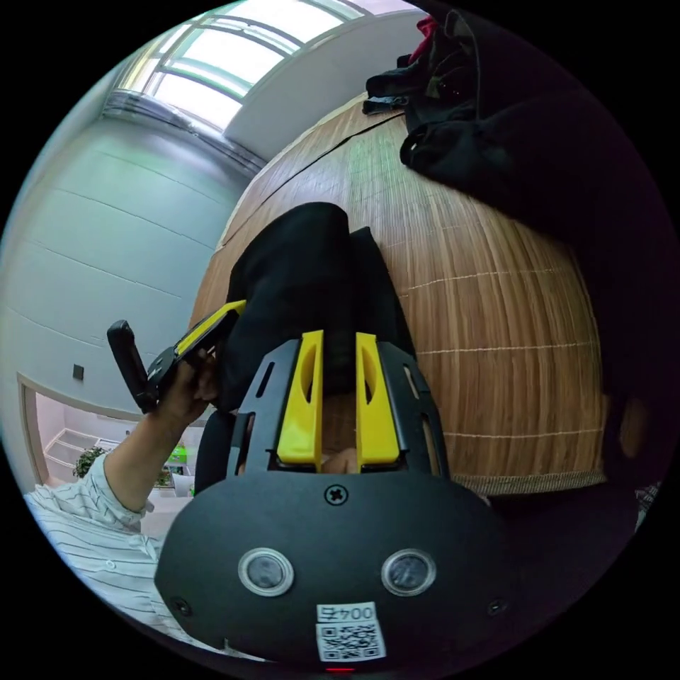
Q: In terms of depth, which comes first from the camera: the spot at pixel (492, 433) or the spot at pixel (360, 193)? Use a full sentence.
A: Between the spot at pixel (492, 433) and the spot at pixel (360, 193), the one that comes first in depth is the spot at pixel (492, 433).
Q: Need to know if the spot at pixel (518, 348) is further from the camera than the spot at pixel (447, 288).
A: No.
Q: What distance is the spot at pixel (265, 200) from the camera at? Roughly is fine. Use a full sentence.
A: Relative to the camera, the spot at pixel (265, 200) sits at a depth of 803 millimetres.
Q: depth from camera for the spot at pixel (216, 235)
Roughly is fine. Use a full sentence.
A: From the lens, the spot at pixel (216, 235) is about 1836 millimetres away.
Q: Camera distance of the spot at pixel (336, 171)? Roughly is fine. Use a full sentence.
A: The camera is separated from the spot at pixel (336, 171) by 450 millimetres.
Q: How much distance lies between the spot at pixel (518, 348) and the spot at pixel (265, 200), point to point? Roughly is fine. Use a full sentence.
A: Between the spot at pixel (518, 348) and the spot at pixel (265, 200), the distance is 1121 millimetres.
